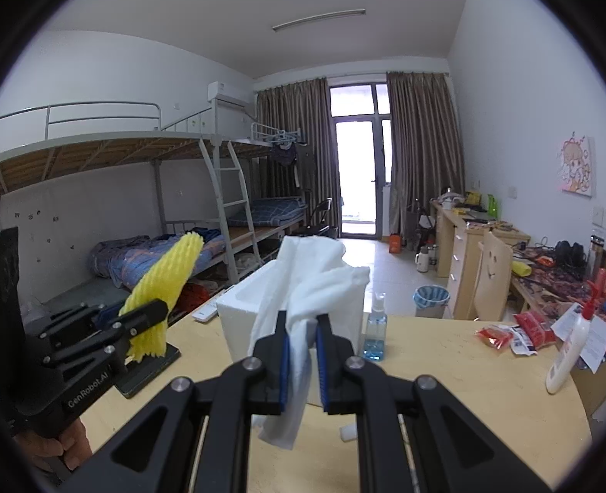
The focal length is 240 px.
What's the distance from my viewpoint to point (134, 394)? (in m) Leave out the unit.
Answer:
0.27
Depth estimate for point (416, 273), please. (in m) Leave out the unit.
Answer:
2.40
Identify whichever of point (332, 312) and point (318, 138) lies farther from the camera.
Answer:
point (318, 138)
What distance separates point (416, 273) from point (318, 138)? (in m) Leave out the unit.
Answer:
2.48
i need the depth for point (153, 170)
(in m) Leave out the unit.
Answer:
2.17
